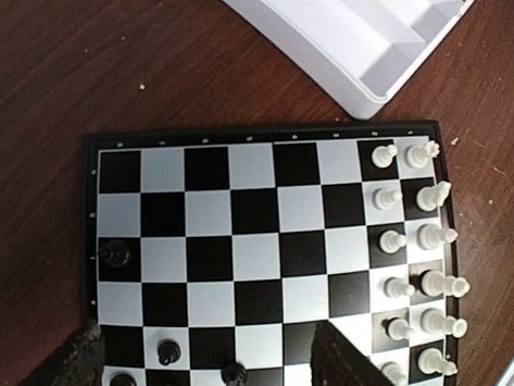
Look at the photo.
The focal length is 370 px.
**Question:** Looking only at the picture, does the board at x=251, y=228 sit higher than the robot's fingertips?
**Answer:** Yes.

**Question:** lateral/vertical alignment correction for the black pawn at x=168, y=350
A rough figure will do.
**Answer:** Left by 3cm, then down by 13cm.

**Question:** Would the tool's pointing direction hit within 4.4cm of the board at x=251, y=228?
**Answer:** No.

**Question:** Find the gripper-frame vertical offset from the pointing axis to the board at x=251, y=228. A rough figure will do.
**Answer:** Down by 6cm.

